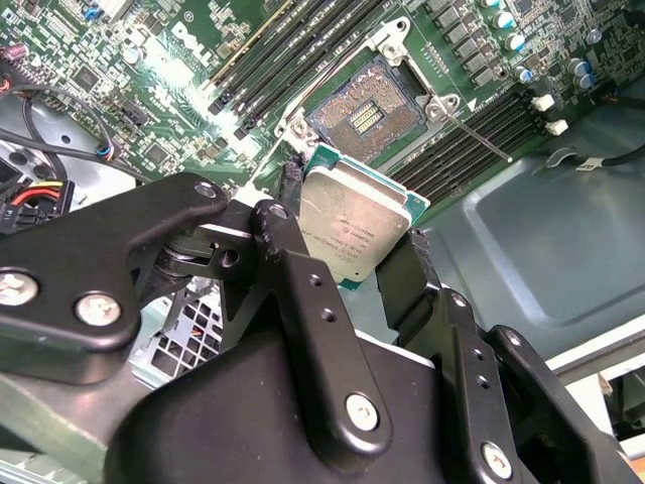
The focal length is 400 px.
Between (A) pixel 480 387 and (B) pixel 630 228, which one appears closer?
(A) pixel 480 387

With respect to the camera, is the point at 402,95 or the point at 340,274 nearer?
the point at 340,274

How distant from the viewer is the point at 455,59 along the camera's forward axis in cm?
23.5

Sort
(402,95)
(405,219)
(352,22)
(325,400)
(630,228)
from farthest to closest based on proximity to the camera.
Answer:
1. (402,95)
2. (352,22)
3. (630,228)
4. (405,219)
5. (325,400)

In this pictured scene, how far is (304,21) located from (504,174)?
165mm

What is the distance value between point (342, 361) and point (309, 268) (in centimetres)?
2.6

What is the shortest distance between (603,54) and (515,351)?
222 millimetres

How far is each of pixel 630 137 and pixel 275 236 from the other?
0.227 m

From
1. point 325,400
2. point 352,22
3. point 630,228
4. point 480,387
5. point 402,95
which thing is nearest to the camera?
point 325,400

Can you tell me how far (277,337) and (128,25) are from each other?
227 millimetres

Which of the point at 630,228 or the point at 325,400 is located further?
the point at 630,228

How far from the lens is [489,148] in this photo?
263 millimetres

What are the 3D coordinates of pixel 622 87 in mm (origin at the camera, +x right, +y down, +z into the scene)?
(186, -94, 244)

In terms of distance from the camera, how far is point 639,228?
18.8cm

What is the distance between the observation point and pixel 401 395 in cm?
8.0

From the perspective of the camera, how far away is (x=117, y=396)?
6.1cm

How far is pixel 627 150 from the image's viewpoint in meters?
0.217

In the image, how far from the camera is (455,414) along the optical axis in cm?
7.7

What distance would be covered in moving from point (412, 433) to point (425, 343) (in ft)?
0.128

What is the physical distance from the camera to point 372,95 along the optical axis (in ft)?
0.802

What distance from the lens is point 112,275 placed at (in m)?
0.068

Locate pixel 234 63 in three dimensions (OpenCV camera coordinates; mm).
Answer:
(-51, -103, 231)

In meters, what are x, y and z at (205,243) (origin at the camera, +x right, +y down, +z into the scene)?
(-0.031, 0.001, 0.107)
